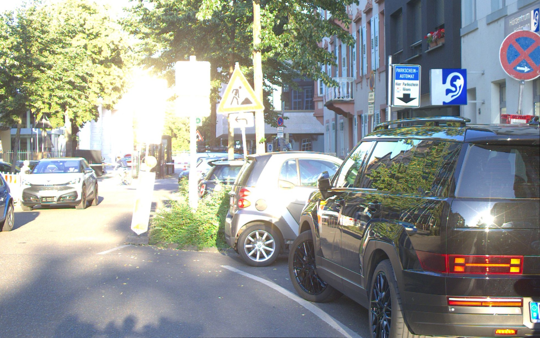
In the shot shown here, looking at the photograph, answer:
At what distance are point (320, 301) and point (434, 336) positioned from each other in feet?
11.2

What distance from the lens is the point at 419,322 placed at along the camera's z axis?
634 cm

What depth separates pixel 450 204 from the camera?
610 centimetres

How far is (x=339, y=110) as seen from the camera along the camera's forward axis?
155 ft

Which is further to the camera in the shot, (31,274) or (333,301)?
(31,274)

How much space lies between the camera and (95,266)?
13.2 m

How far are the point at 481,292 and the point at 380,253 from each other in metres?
1.10

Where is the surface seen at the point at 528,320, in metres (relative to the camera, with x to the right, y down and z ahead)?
(1.60, 0.95, 5.93)

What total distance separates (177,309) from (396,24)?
23.1m

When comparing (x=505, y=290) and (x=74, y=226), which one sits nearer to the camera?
(x=505, y=290)

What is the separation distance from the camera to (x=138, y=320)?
874 cm

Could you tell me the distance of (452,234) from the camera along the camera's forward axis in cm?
602

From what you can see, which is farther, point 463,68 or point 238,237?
point 463,68

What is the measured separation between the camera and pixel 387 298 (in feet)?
23.0

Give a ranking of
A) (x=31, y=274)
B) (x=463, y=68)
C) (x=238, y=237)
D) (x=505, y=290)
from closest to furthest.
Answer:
(x=505, y=290), (x=31, y=274), (x=238, y=237), (x=463, y=68)

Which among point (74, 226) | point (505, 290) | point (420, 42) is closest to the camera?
point (505, 290)

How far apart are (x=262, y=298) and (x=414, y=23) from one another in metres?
19.9

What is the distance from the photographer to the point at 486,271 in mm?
5979

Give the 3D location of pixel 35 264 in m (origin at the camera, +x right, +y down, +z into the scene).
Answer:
(-3.22, 1.35, 13.33)

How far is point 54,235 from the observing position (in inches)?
736

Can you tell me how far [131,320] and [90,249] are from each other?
714 centimetres

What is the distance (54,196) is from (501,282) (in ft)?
79.5

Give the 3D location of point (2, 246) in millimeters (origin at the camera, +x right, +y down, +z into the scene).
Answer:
(-4526, 1362, 16382)
